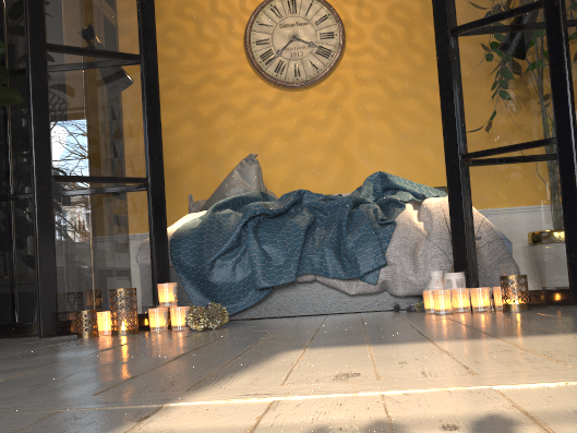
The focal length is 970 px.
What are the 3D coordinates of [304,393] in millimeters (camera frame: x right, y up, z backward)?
(24, -262, -1440)

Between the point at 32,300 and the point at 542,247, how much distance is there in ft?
7.31

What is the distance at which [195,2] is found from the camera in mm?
7091

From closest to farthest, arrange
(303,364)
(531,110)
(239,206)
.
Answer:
1. (303,364)
2. (531,110)
3. (239,206)

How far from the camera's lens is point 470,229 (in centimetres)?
417

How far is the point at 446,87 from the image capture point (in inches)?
167

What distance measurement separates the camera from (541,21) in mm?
3893

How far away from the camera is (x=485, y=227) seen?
13.5 feet

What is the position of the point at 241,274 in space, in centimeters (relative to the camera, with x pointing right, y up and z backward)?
(-23, -28, -465)

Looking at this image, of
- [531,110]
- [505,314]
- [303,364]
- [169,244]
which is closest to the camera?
[303,364]

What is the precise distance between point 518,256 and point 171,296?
1.42 meters

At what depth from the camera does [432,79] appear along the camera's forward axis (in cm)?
694

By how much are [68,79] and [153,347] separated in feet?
5.36

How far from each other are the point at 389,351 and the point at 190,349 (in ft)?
2.24

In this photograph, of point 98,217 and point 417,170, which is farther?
point 417,170

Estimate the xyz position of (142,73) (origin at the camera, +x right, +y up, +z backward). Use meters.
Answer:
(-0.66, 0.64, -4.30)

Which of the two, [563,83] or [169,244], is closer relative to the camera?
[563,83]

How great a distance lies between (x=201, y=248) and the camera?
469 cm

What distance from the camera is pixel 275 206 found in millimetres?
4917

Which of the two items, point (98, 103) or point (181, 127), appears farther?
point (181, 127)

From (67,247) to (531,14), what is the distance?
212cm

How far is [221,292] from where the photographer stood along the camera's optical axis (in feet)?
15.3

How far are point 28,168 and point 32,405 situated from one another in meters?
3.01
